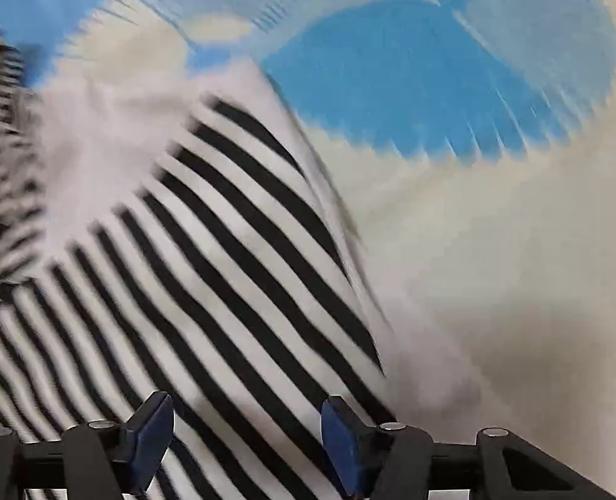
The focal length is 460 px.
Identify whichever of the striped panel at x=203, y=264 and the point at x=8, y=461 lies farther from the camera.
striped panel at x=203, y=264
